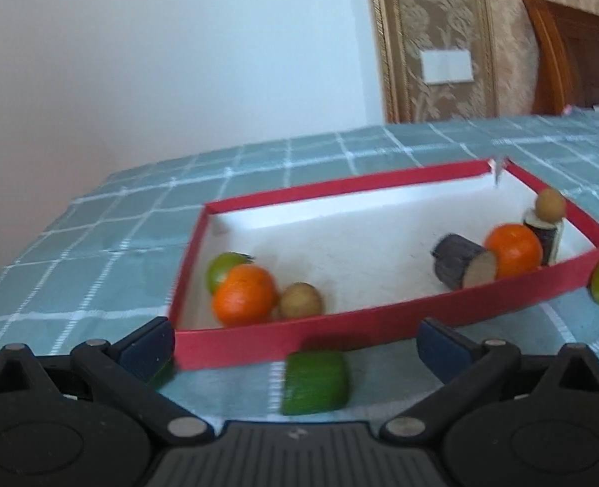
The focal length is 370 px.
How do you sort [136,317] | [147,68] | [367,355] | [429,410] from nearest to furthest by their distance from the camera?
[429,410] < [367,355] < [136,317] < [147,68]

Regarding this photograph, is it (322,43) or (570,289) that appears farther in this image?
(322,43)

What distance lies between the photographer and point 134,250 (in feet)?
1.204

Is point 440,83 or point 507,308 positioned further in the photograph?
point 440,83

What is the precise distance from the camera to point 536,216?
242 millimetres

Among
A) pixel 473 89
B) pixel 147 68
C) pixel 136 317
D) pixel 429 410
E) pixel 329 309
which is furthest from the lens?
pixel 473 89

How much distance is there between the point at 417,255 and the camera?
28.5 centimetres

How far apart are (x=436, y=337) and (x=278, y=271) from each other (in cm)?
18.5

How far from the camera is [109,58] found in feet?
2.340

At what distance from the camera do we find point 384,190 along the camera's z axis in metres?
0.361

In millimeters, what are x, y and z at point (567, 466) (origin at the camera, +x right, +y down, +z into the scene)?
(44, 37, 41)

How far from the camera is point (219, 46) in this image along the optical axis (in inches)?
30.69

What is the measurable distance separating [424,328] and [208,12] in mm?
873

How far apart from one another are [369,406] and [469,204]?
0.247 m

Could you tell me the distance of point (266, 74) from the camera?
2.750 ft

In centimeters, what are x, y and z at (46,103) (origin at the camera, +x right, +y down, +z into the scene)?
(-61.4, -33.4, 70.3)

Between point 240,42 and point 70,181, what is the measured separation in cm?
54.2

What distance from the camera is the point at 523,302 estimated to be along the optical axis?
20.7cm

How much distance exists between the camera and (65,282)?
0.326 m

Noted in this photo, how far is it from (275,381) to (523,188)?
0.300 m

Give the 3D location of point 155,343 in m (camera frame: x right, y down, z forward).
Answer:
(-0.050, 0.035, 0.119)

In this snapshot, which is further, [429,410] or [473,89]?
[473,89]

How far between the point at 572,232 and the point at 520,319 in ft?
0.372
